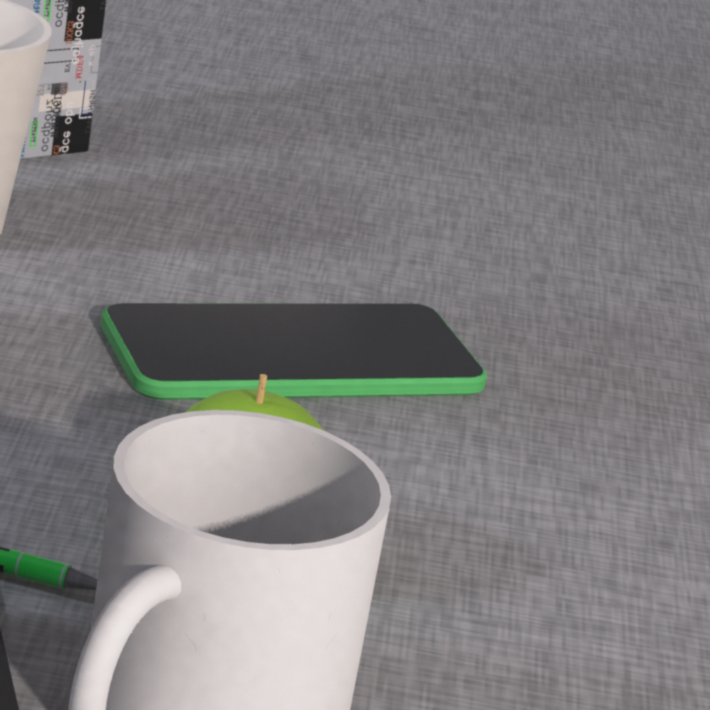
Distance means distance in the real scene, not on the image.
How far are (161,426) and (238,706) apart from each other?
8.8 centimetres

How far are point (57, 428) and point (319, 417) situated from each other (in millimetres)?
107

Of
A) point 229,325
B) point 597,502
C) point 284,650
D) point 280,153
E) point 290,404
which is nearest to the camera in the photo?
point 284,650

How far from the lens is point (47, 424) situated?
33.98 inches

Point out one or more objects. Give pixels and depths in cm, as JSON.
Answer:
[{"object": "phone", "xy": [290, 349], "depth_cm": 93.7}]

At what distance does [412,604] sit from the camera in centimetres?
79.0

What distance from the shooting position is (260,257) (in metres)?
1.038

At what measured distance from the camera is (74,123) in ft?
3.632

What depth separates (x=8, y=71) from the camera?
3.128 ft

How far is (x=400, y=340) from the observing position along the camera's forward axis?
96.3 cm

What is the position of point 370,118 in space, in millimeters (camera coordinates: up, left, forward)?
(127, -8, 1230)

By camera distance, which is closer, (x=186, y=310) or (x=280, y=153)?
(x=186, y=310)

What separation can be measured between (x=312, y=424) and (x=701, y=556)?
0.544 feet

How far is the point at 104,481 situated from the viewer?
0.832m

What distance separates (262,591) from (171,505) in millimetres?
77

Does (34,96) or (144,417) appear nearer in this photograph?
(144,417)

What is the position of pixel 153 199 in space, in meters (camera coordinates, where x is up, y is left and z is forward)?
(0.073, 0.095, 1.079)

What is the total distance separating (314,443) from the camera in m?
0.692
